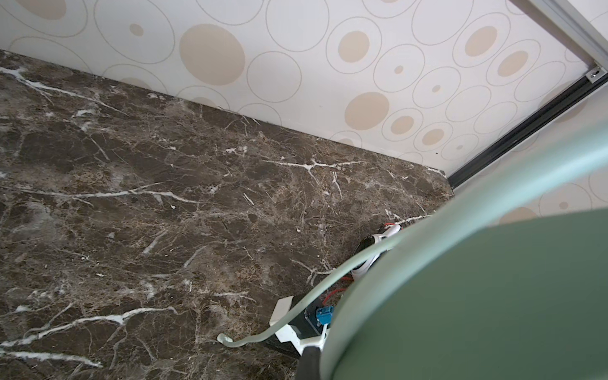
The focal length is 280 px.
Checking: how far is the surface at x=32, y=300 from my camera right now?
33.0 cm
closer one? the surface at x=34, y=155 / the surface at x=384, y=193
the surface at x=34, y=155
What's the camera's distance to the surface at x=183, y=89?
55.5 cm
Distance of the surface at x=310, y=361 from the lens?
8.1 cm
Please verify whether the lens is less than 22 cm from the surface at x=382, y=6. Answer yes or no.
no
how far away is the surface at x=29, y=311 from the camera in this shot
32.4 cm
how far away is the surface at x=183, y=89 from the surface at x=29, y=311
38.3 cm
